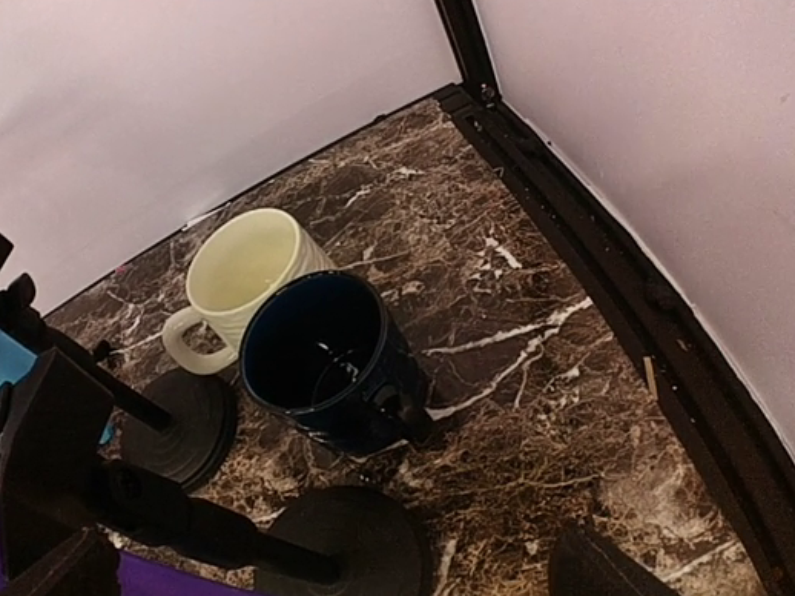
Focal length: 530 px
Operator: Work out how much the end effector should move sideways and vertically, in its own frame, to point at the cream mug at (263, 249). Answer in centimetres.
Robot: left: 5.2, down: 4.5
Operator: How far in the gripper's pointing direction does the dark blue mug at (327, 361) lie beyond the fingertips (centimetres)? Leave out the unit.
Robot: 22.8
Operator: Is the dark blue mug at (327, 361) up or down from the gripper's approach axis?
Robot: down
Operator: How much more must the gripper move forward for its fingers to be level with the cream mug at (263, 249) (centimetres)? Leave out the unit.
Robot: 29.6
